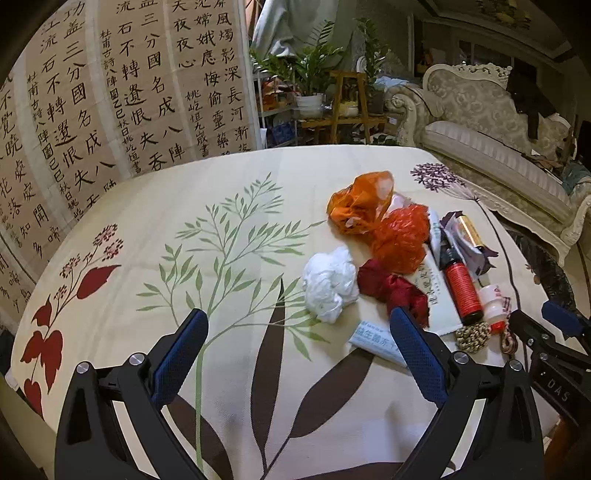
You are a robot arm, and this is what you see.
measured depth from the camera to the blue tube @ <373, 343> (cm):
13.7
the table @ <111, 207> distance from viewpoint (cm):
33.6
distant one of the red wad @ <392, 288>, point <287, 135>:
point <287, 135>
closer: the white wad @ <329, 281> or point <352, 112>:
white wad @ <329, 281>
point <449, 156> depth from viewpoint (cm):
118.0
